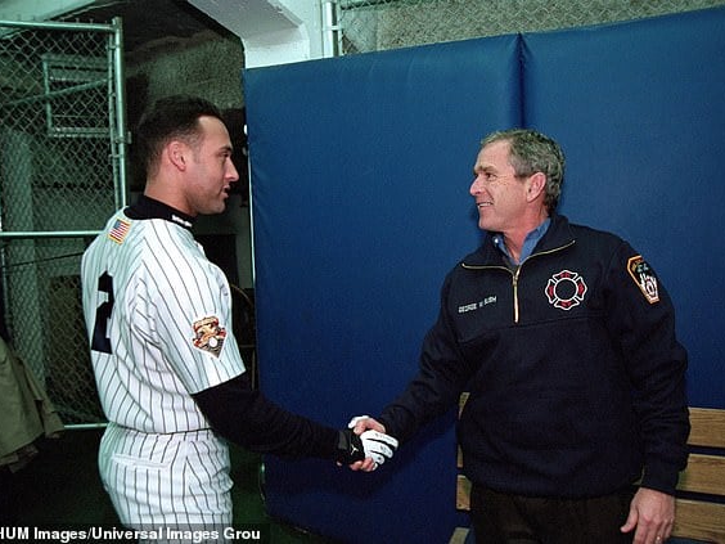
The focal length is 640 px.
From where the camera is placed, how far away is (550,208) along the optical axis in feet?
7.02

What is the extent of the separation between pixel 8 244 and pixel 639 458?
4833 millimetres

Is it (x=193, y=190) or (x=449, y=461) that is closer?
(x=193, y=190)

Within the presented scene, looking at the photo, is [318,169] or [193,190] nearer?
[193,190]

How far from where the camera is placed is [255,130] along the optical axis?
136 inches

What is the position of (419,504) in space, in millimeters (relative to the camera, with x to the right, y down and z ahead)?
(274, 1111, 3039)

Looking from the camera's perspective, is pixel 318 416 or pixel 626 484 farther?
pixel 318 416

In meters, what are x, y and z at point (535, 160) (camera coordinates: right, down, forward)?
(0.56, -0.36, 2.06)

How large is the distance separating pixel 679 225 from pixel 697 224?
0.20 ft

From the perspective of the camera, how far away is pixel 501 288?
1.98m

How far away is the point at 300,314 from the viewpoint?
3354 mm

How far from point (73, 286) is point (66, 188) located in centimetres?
98

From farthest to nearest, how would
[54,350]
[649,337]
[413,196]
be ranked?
[54,350], [413,196], [649,337]

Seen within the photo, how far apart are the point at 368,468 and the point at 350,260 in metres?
1.26

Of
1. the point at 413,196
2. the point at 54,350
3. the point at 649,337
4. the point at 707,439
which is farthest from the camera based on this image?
the point at 54,350

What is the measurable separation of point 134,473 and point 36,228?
475 centimetres

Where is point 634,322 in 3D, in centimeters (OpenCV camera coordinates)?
(78, 14, 181)

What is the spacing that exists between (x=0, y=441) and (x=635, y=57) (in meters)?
3.46

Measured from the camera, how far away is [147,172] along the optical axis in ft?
6.40

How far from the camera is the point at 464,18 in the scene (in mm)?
3763

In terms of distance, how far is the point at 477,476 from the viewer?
200 centimetres

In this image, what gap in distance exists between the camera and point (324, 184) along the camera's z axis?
321cm

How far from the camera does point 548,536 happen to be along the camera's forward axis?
6.11ft
